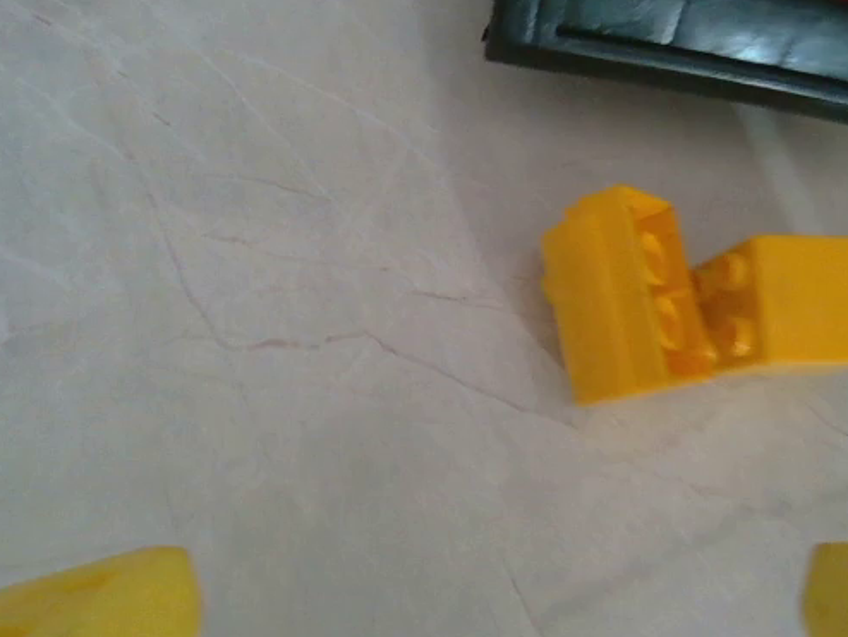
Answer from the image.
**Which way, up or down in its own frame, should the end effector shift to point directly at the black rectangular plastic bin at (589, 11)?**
up

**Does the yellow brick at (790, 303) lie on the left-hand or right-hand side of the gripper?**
right

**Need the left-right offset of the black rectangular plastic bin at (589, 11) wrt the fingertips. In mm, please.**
right by 22 mm

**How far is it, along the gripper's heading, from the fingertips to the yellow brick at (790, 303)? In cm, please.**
~7.8 cm

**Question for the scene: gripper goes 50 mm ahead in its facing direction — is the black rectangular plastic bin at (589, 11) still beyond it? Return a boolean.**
true

